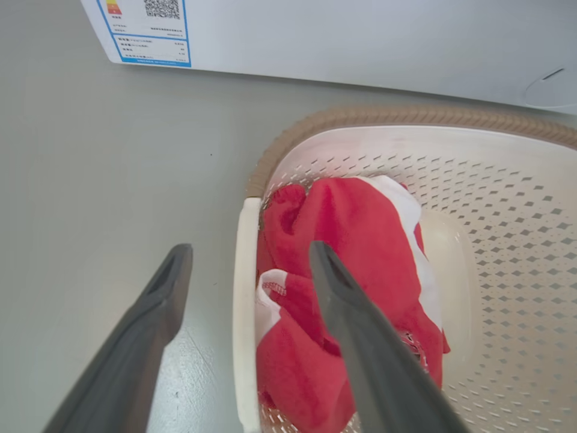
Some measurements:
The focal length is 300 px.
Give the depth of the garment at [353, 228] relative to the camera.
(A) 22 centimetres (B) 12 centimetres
A

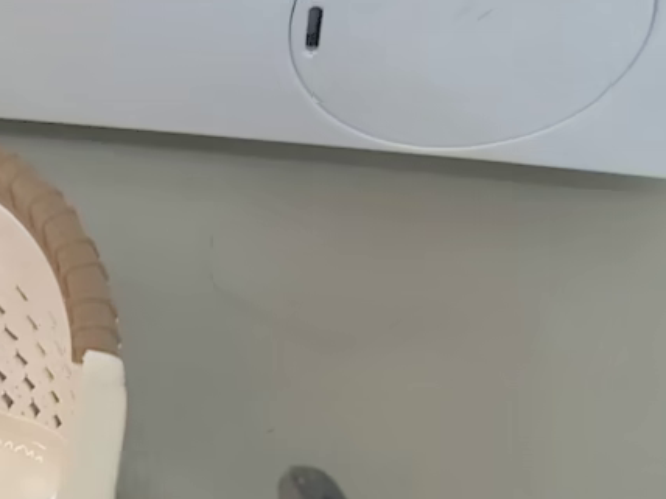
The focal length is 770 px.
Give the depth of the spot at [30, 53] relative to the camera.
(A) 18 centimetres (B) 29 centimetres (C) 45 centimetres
B

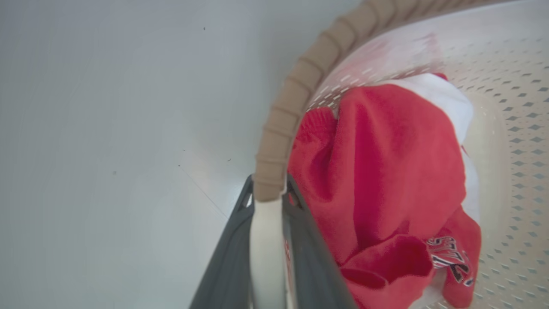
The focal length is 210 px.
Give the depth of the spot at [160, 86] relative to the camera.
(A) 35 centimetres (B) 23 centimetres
B

